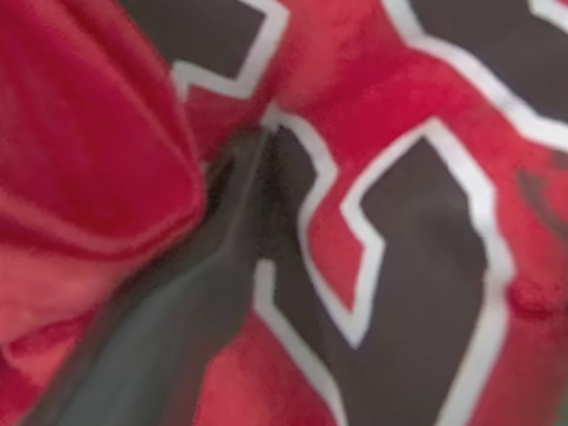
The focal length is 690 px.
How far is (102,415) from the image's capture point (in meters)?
0.071

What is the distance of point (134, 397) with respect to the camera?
0.074 meters

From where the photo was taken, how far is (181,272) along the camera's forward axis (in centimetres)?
8.5

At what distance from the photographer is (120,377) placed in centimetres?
7.4

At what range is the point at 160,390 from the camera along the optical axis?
0.250ft

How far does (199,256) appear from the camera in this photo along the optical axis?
87 millimetres
